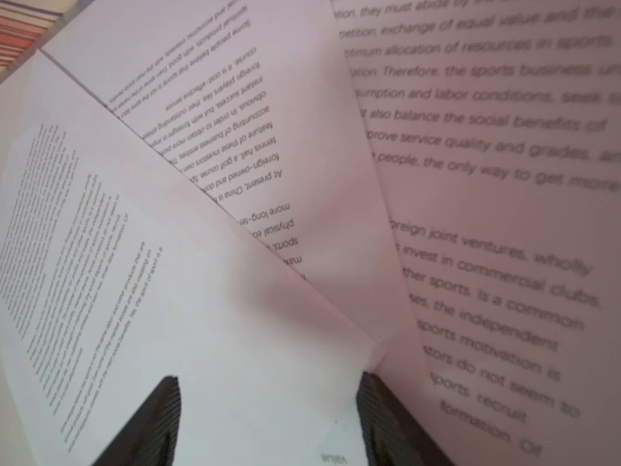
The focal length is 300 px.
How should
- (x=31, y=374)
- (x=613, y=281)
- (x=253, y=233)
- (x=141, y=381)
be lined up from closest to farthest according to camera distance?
(x=613, y=281) → (x=253, y=233) → (x=141, y=381) → (x=31, y=374)

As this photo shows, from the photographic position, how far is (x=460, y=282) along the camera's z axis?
95 millimetres

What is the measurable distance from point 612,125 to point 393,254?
0.191 feet

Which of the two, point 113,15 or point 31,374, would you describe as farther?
point 31,374

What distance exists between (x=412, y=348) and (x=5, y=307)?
0.30 m

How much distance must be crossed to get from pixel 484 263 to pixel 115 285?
0.564ft

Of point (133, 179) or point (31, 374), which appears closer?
point (133, 179)

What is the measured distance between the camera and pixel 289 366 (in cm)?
11.5

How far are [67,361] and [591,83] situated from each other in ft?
0.88

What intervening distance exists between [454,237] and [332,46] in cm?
7.5

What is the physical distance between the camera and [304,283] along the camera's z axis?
11.4 cm

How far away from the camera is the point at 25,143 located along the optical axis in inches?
8.03

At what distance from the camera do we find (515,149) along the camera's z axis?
0.09m

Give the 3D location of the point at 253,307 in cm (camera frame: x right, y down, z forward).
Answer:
(-2.4, 2.8, 12.2)

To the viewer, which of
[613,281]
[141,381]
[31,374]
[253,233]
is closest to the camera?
[613,281]

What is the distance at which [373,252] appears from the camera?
0.342ft

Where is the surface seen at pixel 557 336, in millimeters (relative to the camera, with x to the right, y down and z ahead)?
(61, 24, 87)

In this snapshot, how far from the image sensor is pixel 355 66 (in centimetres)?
10.7

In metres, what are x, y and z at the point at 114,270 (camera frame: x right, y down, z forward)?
(-0.112, 0.020, 0.157)

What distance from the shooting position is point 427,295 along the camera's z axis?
0.10 m

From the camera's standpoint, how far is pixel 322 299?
11.1 cm

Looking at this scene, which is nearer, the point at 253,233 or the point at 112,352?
the point at 253,233
